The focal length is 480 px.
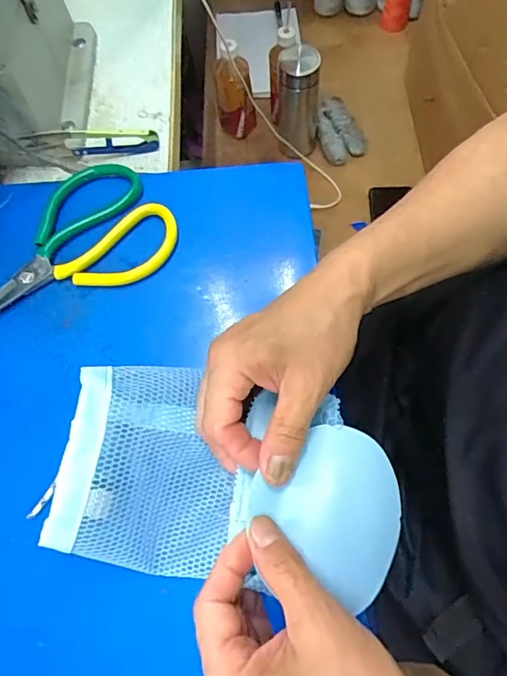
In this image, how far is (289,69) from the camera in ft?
2.50

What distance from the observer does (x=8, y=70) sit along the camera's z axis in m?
0.37

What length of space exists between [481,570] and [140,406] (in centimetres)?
24.0

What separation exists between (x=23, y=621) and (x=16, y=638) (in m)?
0.01

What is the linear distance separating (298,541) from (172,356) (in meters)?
0.17

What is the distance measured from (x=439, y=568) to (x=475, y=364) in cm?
19.8

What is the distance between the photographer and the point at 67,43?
1.617ft

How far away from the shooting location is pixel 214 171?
1.370 ft

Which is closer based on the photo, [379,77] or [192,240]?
[192,240]

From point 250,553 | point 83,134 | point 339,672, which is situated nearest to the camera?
point 339,672

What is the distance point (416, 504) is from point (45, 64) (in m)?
0.53

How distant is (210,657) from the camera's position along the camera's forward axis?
222 mm

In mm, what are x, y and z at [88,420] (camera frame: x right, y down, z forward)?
(-99, 49, 291)

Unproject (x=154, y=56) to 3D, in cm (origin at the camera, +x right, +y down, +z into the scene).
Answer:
(-10.8, -30.6, 51.0)

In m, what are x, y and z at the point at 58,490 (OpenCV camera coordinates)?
(-0.115, 0.089, 0.285)

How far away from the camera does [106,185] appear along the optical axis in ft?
1.35

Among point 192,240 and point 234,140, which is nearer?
point 192,240

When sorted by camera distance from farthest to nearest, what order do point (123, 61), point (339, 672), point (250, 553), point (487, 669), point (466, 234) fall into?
point (123, 61) > point (487, 669) > point (466, 234) > point (250, 553) > point (339, 672)

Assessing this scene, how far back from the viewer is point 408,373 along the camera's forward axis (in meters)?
0.45

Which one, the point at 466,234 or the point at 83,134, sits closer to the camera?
the point at 466,234

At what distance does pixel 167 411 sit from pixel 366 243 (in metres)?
0.18

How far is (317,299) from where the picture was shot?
28.5 centimetres

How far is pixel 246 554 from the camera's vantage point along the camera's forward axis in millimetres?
257
